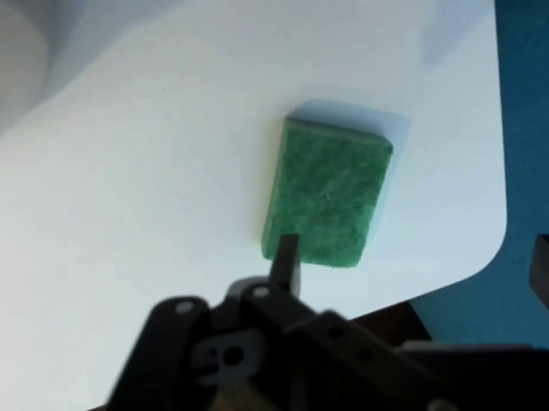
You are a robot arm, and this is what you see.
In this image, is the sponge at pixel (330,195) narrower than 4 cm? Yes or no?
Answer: No.
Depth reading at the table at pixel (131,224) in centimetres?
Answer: 25.1
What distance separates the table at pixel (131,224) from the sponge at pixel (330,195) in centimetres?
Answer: 11.7
